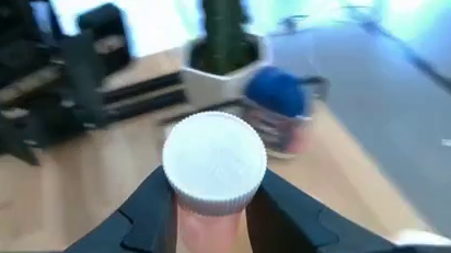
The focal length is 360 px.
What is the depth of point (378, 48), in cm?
206.0
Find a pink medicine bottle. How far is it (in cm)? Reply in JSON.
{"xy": [204, 229], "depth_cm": 11.1}
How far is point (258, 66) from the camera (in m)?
0.51
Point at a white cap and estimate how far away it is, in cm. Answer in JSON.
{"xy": [212, 158], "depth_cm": 9.1}
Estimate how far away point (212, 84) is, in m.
0.52
